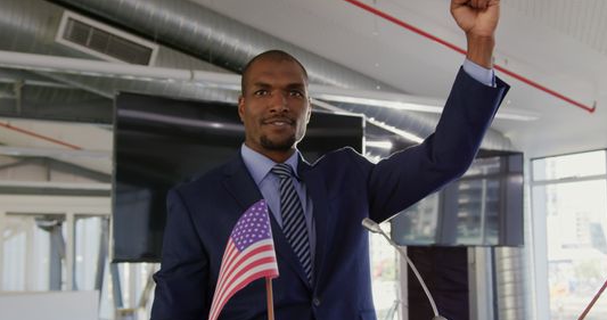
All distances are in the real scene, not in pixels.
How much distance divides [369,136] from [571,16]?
2.88 m

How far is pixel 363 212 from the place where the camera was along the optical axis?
5.64ft

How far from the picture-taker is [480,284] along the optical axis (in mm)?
8476

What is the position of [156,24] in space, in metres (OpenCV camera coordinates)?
(-1.18, -1.09, 5.96)

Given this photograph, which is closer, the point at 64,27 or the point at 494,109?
the point at 494,109

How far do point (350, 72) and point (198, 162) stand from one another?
96.0 inches

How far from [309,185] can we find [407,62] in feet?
18.5

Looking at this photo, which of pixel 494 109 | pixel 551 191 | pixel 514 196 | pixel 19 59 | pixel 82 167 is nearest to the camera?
pixel 494 109

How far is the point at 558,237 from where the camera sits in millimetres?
9768

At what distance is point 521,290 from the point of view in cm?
889

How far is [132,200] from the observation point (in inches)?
200

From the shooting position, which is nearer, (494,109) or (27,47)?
(494,109)

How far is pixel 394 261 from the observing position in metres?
9.63

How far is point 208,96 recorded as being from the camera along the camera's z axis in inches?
260

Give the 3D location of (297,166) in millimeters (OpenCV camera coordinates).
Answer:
(-13, 16, 1725)

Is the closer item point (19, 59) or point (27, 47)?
point (19, 59)

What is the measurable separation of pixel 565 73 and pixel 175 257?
5734mm

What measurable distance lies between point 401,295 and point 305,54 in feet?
9.72

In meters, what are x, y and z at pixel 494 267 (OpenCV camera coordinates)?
(2.33, 1.31, 8.85)

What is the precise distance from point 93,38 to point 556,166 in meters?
6.47

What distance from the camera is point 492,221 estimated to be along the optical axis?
7.65 meters

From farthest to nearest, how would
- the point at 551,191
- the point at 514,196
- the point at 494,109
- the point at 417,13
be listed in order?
the point at 551,191 > the point at 514,196 > the point at 417,13 > the point at 494,109

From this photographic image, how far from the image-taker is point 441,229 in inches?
296
